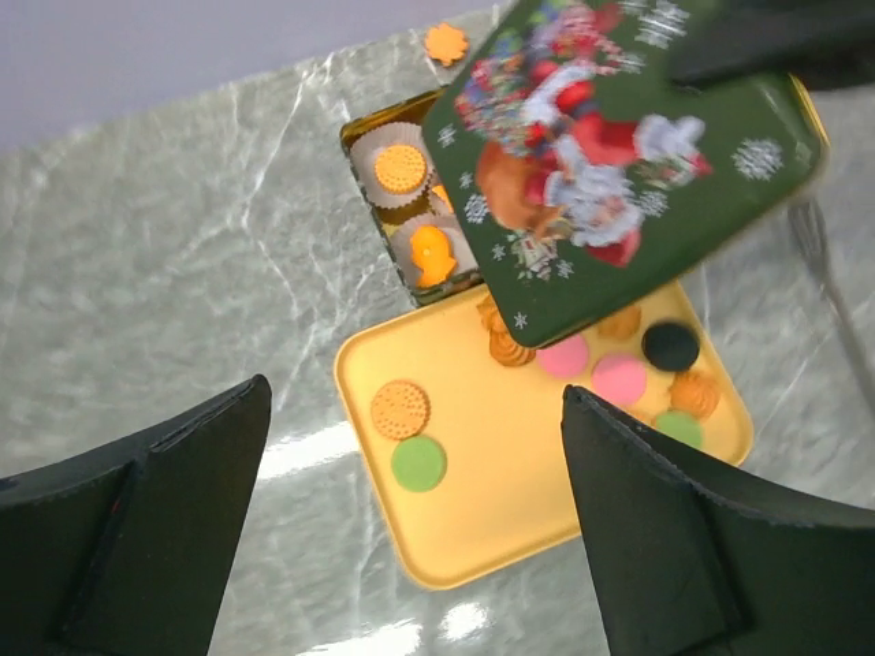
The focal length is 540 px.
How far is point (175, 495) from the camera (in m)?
0.097
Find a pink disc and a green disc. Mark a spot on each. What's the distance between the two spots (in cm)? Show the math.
Pink disc: at (563, 361), depth ≈ 45.6 cm
Green disc: at (417, 458), depth ≈ 44.1 cm
Offset in the image plane ≈ 14.7 cm
Depth offset = 45.6 - 44.1 = 1.5 cm
Straight-line distance = √(offset in the image plane² + depth offset²) = √(14.7² + 1.5²) = 14.8 cm
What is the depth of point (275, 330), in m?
0.481
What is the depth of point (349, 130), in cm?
46.5
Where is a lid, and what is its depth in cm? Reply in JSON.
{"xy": [594, 176], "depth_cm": 25.9}
